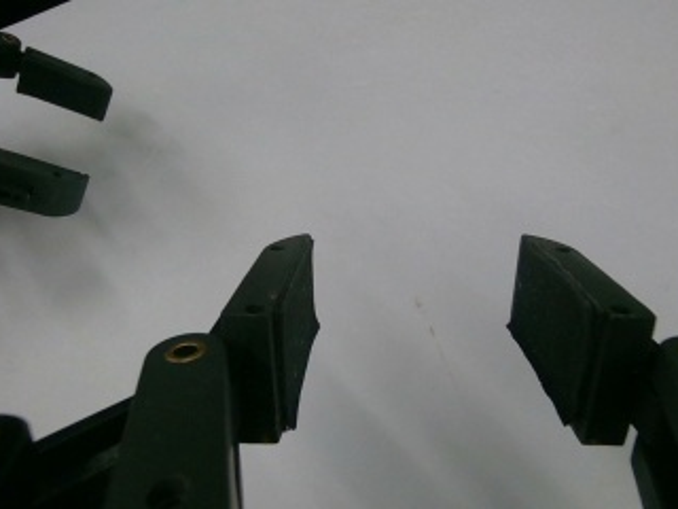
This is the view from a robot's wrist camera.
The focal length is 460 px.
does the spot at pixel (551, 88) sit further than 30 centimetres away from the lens no
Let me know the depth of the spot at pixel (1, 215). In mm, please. around 266 millimetres
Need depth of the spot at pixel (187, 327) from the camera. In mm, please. around 203 millimetres
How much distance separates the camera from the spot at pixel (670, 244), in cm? around 18.5 centimetres
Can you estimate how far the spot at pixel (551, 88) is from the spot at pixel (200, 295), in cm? around 22.2 centimetres
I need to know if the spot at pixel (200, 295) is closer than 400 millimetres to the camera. yes
